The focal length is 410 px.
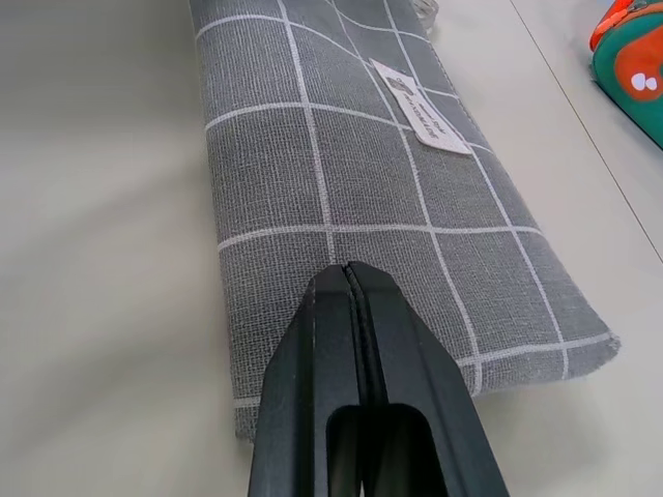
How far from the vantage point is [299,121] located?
0.116 m

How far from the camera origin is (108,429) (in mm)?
91

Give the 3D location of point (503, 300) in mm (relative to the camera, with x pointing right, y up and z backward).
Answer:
(52, -15, -119)

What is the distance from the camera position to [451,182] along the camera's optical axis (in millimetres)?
139

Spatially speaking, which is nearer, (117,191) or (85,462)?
(85,462)

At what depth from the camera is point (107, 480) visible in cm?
8.6

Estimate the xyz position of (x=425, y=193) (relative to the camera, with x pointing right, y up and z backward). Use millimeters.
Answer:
(32, 18, -132)

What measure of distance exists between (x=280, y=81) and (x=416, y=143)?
5.1 centimetres

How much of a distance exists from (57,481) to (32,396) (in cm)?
1.9

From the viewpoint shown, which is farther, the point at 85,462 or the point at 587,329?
the point at 587,329

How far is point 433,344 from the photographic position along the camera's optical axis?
6.9 centimetres

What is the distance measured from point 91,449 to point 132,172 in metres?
0.077

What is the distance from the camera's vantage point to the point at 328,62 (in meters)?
0.134

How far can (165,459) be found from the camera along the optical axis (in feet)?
0.299

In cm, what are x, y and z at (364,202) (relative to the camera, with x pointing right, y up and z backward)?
(1.1, 1.3, -11.8)

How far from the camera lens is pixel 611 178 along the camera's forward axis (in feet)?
0.950

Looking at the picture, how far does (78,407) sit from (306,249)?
0.208 ft

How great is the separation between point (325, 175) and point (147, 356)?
6.6 centimetres

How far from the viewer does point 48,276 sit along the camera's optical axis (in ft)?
0.337

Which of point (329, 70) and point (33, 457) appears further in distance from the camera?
point (329, 70)
